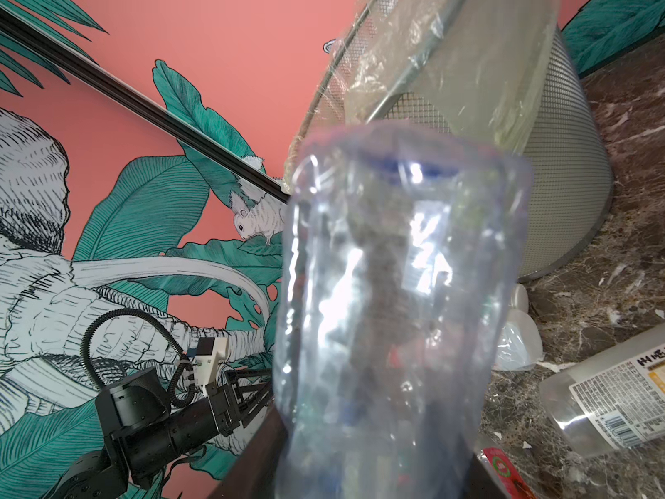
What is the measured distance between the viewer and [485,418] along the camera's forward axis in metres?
0.298

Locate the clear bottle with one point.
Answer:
[390,302]

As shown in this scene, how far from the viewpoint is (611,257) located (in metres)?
0.263

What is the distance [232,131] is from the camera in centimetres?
78.1

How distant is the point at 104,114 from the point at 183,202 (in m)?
0.250

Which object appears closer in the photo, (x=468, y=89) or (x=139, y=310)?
(x=468, y=89)

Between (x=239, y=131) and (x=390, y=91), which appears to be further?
(x=239, y=131)

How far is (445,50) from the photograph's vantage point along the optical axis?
0.148 meters

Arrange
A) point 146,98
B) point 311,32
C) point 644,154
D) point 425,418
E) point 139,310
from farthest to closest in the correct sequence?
1. point 146,98
2. point 139,310
3. point 311,32
4. point 644,154
5. point 425,418

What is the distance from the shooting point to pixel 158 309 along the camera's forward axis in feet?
2.334

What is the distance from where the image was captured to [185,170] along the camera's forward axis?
0.811 metres

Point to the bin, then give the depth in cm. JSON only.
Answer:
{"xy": [562, 151], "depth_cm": 22.5}

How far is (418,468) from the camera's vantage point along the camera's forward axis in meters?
0.062

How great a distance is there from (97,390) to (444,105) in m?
0.811

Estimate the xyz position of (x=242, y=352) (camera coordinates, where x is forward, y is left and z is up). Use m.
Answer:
(0.792, 0.244, -0.269)

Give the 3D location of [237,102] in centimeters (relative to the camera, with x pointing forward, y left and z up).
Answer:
(69.7, 22.1, 32.4)

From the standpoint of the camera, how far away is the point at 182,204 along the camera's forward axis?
2.584ft

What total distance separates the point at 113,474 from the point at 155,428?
55mm

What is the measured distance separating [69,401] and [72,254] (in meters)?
0.282
